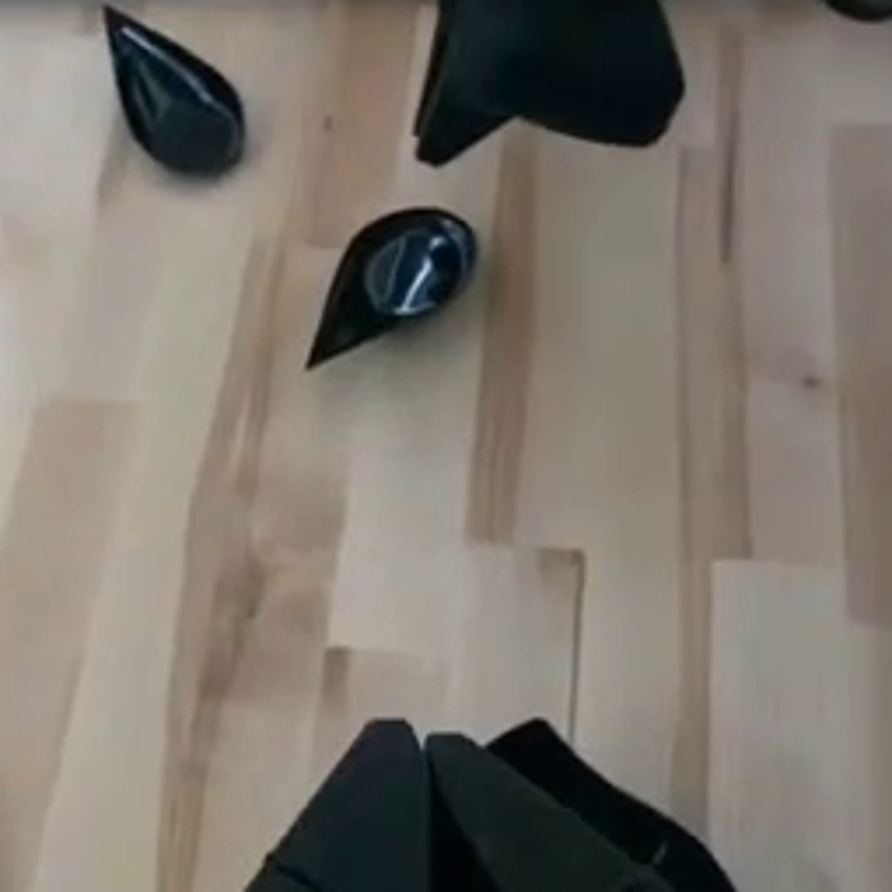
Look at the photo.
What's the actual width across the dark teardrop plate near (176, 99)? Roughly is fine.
The dark teardrop plate near (176, 99) has a width of 5 cm.
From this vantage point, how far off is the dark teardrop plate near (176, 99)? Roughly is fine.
The camera is separated from the dark teardrop plate near (176, 99) by 49 cm.
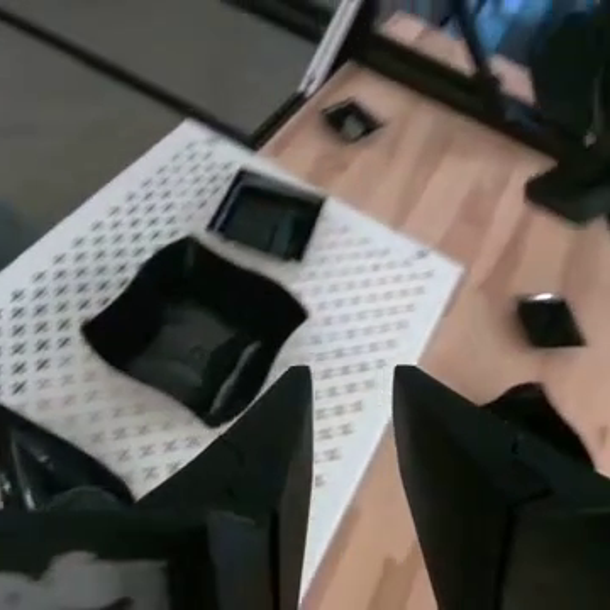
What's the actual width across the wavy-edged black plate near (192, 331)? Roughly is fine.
The wavy-edged black plate near (192, 331) has a width of 8 cm.
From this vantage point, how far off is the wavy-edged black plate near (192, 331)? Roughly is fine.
The camera is separated from the wavy-edged black plate near (192, 331) by 31 cm.
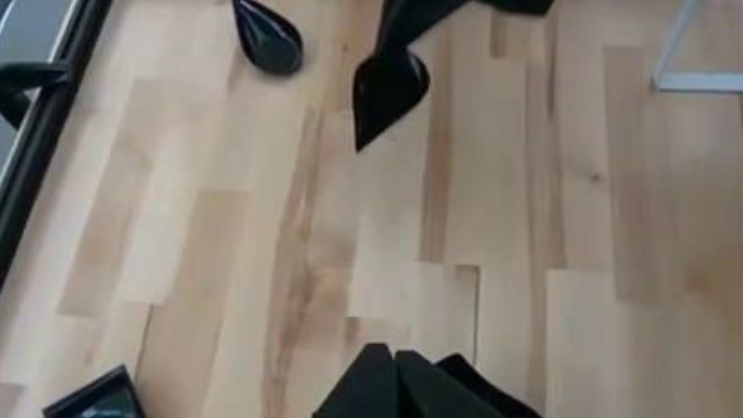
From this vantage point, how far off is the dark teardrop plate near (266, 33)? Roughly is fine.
The camera is separated from the dark teardrop plate near (266, 33) by 50 cm.
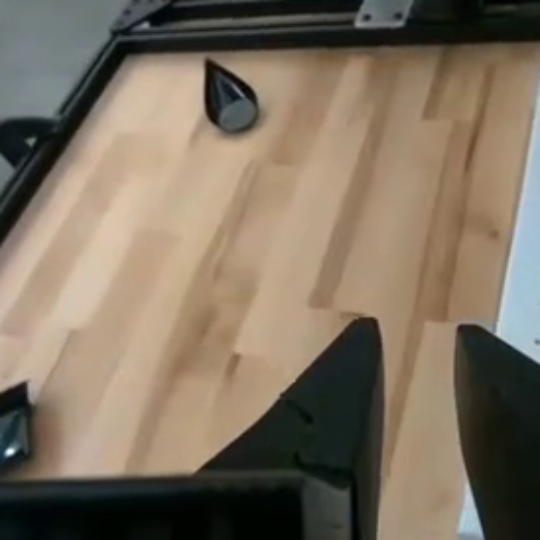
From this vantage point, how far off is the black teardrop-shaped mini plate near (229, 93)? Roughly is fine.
The camera is separated from the black teardrop-shaped mini plate near (229, 93) by 60 cm.
